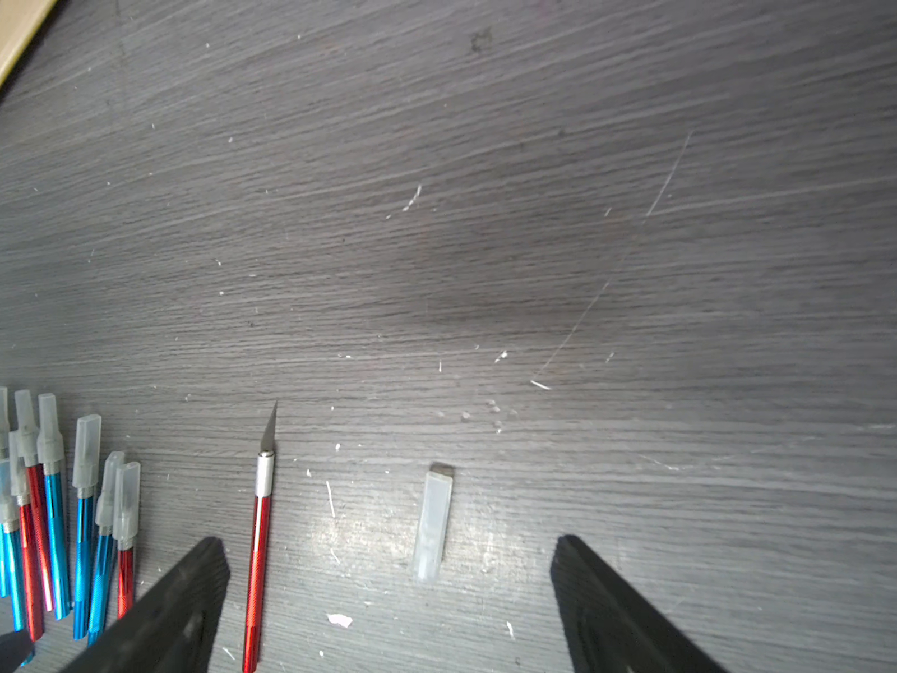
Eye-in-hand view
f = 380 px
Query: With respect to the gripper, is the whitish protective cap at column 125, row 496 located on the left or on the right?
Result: left
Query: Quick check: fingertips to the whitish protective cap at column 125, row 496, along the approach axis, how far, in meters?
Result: 0.103
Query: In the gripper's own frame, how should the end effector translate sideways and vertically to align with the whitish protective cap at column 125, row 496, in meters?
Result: left: 0.169, down: 0.096
